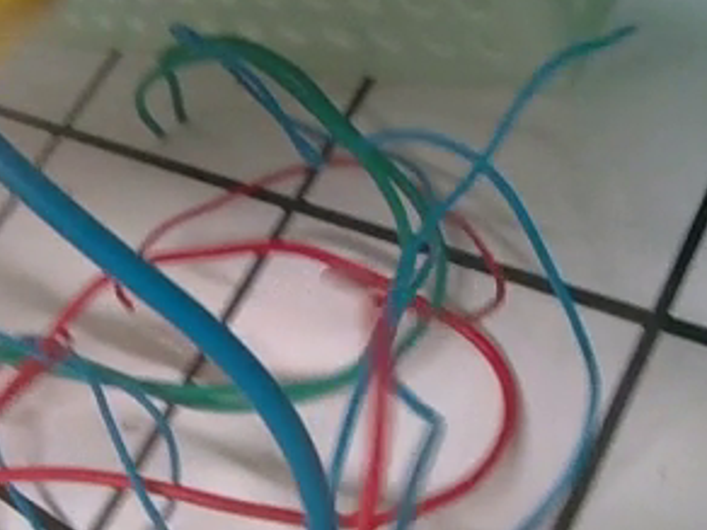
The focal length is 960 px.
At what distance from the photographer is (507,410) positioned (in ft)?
0.662

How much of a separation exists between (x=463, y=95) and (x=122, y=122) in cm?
11.3

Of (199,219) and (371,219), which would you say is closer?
(371,219)

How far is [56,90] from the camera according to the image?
0.319 meters

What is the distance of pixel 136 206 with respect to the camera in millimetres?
277

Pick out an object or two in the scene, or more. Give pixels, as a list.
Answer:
- cables (364, 378)

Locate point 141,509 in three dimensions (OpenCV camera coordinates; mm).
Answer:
(-50, 58, 226)

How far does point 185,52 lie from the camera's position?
0.947ft

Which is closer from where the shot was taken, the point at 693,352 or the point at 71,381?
the point at 693,352

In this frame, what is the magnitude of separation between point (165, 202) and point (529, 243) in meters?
0.109

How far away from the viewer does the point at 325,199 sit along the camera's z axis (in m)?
0.251

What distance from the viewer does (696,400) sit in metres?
0.189

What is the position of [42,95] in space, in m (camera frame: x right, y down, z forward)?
(-0.106, -0.058, 0.321)

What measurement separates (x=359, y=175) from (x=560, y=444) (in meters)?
0.091

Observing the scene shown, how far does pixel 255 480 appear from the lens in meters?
0.218

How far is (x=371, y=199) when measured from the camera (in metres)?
0.245

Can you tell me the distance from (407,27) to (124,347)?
0.110m

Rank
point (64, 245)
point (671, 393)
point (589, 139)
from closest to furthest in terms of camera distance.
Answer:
point (671, 393), point (589, 139), point (64, 245)
